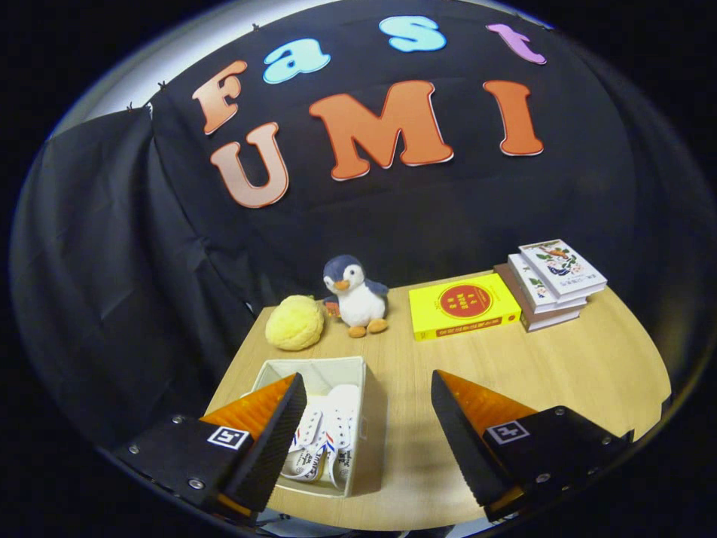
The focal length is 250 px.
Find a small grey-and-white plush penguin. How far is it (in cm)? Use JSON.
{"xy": [357, 297], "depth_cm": 59.5}
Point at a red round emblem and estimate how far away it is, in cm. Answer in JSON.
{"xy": [465, 305], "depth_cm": 56.9}
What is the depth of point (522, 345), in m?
0.447
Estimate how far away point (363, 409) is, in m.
0.282
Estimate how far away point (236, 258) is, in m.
0.949
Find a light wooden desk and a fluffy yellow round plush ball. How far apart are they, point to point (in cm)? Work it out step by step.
Light wooden desk: pixel (553, 365), depth ≈ 37.1 cm
Fluffy yellow round plush ball: pixel (294, 322), depth ≈ 58.0 cm
Difference across the image ≈ 57.0 cm
Depth difference = 58.0 - 37.1 = 20.9 cm
Total distance = √(difference across the image² + depth difference²) = √(57.0² + 20.9²) = 60.7 cm
